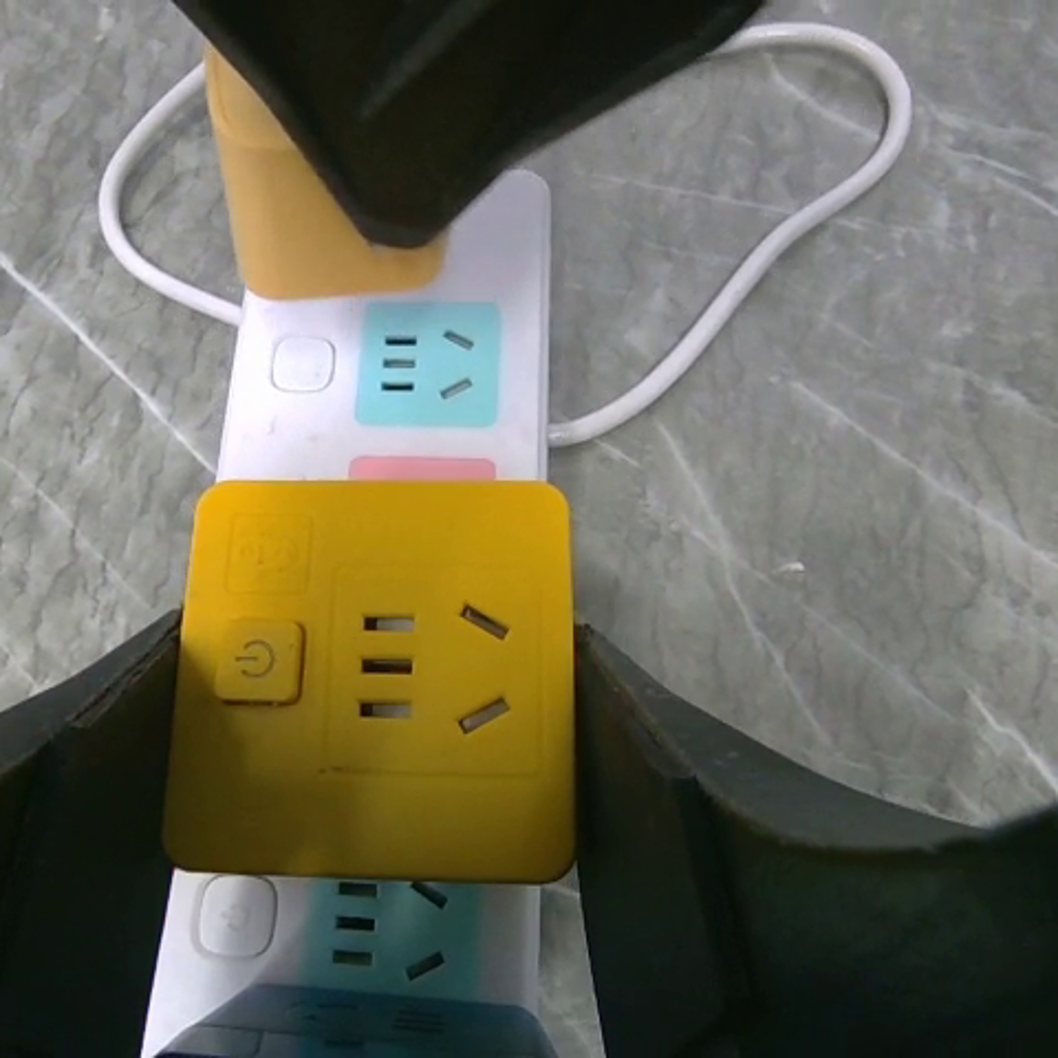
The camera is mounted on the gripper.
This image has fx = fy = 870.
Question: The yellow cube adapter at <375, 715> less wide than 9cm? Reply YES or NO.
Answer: YES

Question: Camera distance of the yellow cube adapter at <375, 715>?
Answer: 12.4cm

